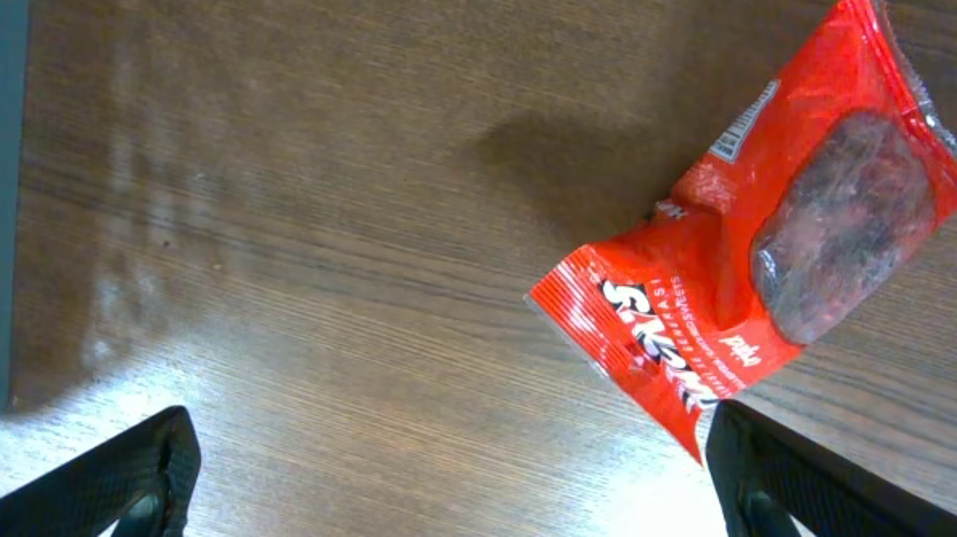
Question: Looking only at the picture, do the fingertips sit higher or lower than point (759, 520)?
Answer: higher

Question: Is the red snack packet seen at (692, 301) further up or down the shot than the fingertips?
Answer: up

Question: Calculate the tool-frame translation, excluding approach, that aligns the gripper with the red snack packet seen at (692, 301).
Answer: 82 millimetres right and 23 millimetres down

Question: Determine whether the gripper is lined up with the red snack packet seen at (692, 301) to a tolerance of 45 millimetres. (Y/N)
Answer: N

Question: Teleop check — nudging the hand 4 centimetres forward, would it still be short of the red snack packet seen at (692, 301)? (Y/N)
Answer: Y

